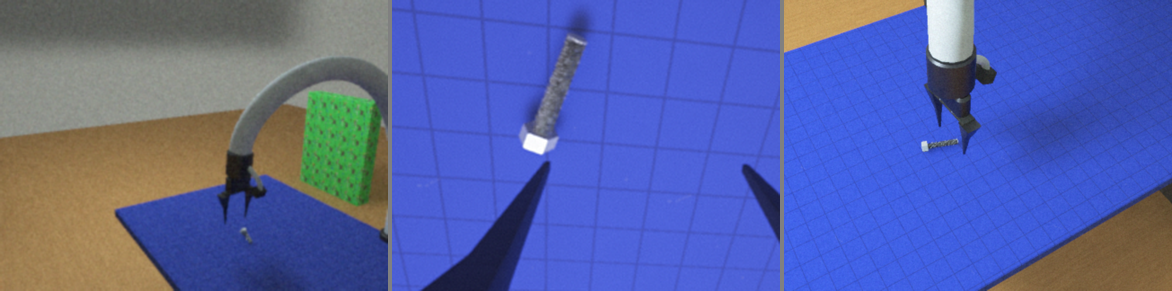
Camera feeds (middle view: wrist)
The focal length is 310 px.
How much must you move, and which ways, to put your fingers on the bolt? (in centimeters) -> 4.8 cm left, 0.6 cm up, 6.0 cm forward
